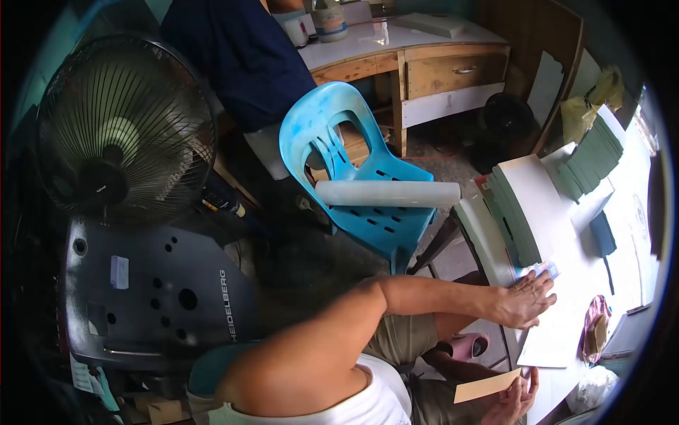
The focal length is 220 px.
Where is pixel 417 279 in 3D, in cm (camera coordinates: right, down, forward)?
(13.8, 12.0, 32.0)

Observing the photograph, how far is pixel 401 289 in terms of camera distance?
316 millimetres

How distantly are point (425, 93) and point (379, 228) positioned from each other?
2.483 ft

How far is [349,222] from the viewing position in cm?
77.7

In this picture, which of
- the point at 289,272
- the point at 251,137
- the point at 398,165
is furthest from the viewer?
the point at 289,272

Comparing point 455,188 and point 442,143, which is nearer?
point 455,188

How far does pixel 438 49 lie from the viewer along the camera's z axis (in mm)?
706

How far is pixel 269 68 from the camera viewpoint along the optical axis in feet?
1.691

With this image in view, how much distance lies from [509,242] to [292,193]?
1.153 m

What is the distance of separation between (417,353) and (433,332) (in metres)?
0.086

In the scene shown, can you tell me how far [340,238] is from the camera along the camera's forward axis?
119.0 cm

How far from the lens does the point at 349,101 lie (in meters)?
0.674

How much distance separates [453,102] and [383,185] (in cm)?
82.4

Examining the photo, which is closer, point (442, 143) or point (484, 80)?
point (484, 80)

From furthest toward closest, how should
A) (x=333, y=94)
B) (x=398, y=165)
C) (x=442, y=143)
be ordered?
(x=442, y=143) → (x=398, y=165) → (x=333, y=94)

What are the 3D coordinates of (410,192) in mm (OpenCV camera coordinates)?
(249, -42, 662)

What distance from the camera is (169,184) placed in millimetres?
422

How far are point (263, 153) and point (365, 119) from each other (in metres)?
0.397

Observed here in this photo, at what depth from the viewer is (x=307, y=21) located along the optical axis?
2.644 feet

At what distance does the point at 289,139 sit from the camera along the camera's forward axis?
1.851ft

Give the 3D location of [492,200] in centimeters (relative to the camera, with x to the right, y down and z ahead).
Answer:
(33.9, -1.2, 36.7)

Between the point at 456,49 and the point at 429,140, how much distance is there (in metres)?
0.691
